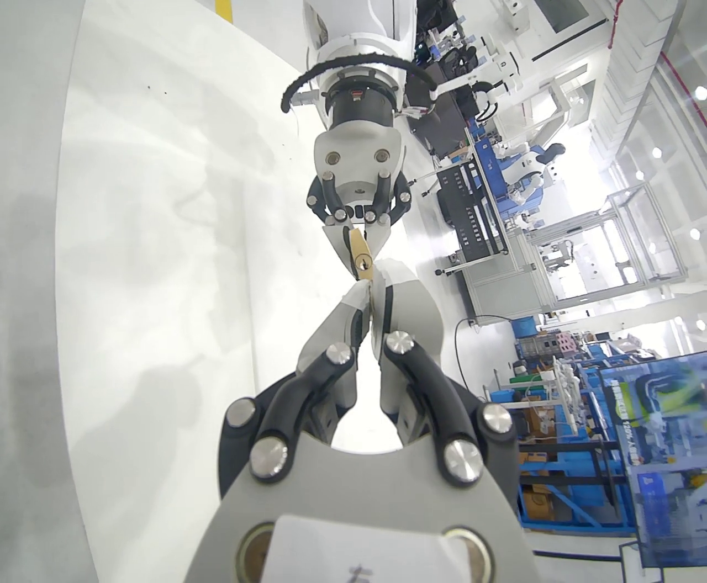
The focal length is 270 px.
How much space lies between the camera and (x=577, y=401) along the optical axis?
2558 mm

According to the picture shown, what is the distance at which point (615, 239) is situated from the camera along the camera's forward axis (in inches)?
103.73

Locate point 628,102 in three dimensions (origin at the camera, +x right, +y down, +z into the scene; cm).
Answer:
(489.6, -318.3, 422.2)

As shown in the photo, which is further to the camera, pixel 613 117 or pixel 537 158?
pixel 613 117

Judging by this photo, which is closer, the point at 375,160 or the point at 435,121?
the point at 375,160

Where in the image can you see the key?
(372, 290)

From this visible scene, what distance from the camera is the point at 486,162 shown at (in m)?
2.54

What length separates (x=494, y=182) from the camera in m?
2.51

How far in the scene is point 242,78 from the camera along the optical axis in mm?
362

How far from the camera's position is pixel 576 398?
8.416ft

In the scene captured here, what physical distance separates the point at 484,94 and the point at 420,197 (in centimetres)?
197.5

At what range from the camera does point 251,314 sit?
27.7 cm

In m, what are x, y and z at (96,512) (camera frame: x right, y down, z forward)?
(-0.174, 0.156, 0.147)

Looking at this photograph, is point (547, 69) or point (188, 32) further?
point (547, 69)

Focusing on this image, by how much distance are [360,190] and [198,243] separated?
17.1 cm

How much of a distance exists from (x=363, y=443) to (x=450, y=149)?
16.646ft

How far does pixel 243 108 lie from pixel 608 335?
22.413 ft

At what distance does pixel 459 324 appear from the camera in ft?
9.34
